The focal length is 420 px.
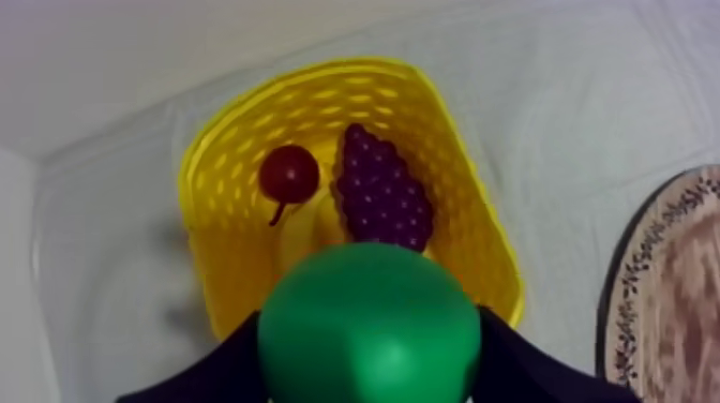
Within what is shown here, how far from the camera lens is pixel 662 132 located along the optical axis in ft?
1.153

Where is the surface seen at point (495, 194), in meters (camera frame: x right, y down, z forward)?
(0.123, -0.010, 0.363)

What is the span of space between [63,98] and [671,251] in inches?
25.81

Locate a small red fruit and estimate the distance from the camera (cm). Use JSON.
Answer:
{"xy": [290, 173], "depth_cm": 35.0}

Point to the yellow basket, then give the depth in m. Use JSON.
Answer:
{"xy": [214, 161], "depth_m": 0.315}

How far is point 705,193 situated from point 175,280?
1.856 feet

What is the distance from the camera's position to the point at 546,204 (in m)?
0.355

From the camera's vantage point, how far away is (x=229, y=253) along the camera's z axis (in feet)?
0.993

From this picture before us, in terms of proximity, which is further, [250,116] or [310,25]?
[310,25]

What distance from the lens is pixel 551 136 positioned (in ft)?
1.202

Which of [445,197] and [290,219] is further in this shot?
[290,219]

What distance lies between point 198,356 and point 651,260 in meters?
0.455

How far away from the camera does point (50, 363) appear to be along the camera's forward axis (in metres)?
0.388

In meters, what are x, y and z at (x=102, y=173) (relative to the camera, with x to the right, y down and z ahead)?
(-0.311, -0.039, 0.432)

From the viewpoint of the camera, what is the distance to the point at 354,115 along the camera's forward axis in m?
0.344

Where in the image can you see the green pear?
[368, 328]

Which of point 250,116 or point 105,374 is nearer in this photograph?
point 250,116

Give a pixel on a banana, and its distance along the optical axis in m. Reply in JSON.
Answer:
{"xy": [304, 230], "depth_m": 0.371}

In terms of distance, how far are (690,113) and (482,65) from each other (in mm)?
257

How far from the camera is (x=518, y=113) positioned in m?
0.375

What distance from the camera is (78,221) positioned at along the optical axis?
0.425m
